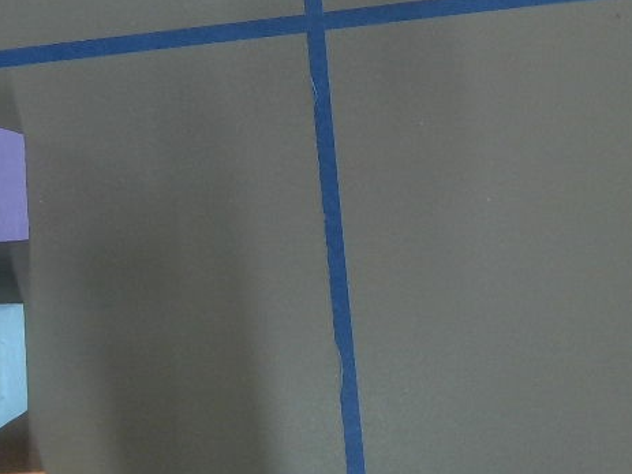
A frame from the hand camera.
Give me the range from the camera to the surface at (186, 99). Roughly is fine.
35 centimeters
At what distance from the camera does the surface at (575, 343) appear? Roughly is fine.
36 centimeters
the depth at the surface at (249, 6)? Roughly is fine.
35 centimeters
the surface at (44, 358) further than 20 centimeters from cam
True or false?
True
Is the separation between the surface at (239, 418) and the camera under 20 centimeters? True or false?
False
